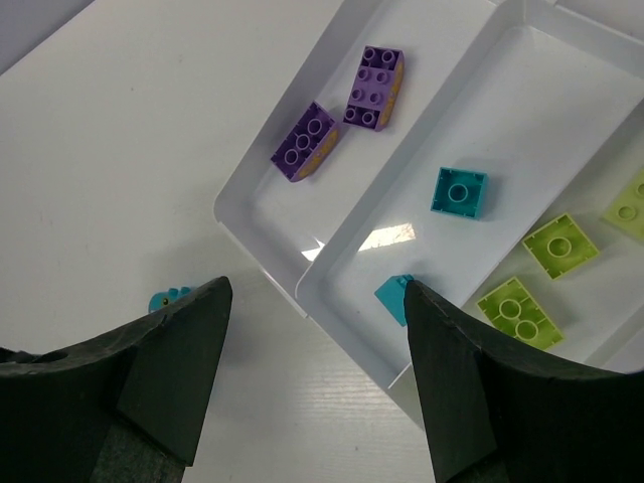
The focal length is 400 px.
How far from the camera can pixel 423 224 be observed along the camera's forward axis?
29.9 cm

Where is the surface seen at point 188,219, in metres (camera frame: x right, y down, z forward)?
(-0.148, -0.021, 0.413)

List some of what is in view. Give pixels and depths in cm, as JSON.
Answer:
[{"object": "tray", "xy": [260, 205], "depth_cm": 37.2}]

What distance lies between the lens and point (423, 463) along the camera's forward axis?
0.294 meters

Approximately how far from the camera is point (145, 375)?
8.4 centimetres

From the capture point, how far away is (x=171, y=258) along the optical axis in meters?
0.423

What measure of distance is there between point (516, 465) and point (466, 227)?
0.235 metres

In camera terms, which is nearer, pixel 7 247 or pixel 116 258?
pixel 116 258

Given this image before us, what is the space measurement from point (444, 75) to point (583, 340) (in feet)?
0.682

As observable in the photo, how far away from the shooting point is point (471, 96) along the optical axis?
287 mm

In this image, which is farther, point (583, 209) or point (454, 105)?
point (454, 105)

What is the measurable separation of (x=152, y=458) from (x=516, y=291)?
0.755 feet

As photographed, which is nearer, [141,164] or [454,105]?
[454,105]

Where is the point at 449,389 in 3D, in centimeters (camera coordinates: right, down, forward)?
(2.8, 3.5, 9.2)

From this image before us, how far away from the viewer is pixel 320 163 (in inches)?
13.43

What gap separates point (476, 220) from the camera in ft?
0.923

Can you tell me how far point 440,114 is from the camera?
28.9 cm

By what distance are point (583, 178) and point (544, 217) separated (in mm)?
34
